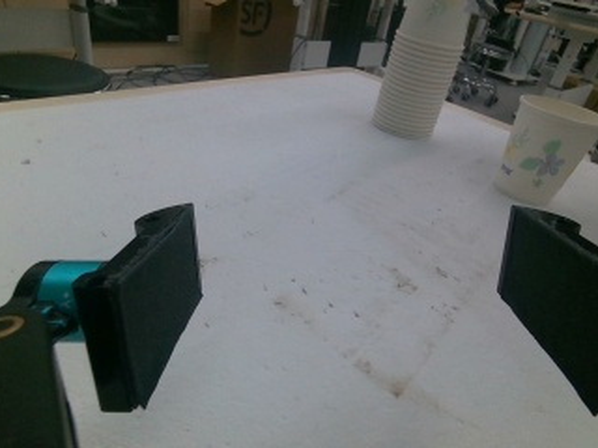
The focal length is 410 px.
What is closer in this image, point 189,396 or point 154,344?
point 154,344

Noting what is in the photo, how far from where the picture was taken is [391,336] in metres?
0.20

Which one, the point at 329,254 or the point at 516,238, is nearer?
the point at 516,238

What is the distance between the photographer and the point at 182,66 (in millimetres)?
2729

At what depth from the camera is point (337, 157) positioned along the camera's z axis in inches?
14.58

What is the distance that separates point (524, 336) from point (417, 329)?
2.42 inches

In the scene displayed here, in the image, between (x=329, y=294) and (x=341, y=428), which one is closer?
(x=341, y=428)

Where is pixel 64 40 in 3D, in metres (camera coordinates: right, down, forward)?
(-0.983, -0.774, 1.729)

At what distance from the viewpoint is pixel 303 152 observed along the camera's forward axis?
0.37 meters

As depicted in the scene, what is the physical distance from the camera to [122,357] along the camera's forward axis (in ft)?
0.22

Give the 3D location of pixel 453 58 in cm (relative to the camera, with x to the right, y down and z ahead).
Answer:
(15.6, -16.7, 40.2)

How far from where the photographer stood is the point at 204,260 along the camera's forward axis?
226mm

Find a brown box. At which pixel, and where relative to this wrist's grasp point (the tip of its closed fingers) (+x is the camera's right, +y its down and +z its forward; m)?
(247, 32), offset (-0.319, -1.157, 2.322)

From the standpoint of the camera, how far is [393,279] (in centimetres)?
23.8

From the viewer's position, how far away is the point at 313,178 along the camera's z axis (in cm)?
32.7

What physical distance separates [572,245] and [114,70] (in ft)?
9.27

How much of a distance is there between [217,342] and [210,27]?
282.7 cm

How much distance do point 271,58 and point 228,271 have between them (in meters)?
2.61
